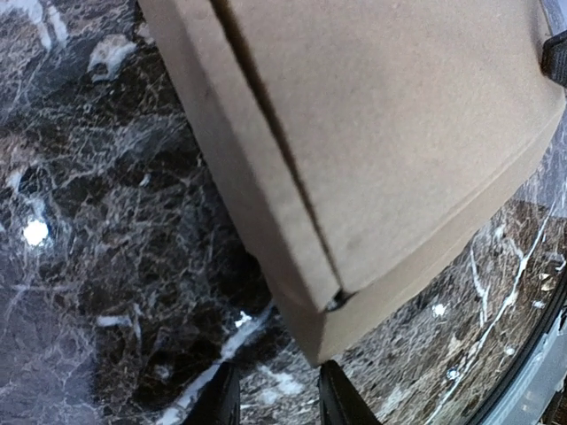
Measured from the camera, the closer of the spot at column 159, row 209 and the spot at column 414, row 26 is the spot at column 414, row 26.
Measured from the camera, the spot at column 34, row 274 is 7 cm away.
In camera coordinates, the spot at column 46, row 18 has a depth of 6 cm.
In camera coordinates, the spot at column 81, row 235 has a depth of 8 cm.
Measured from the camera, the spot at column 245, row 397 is 10 cm away.
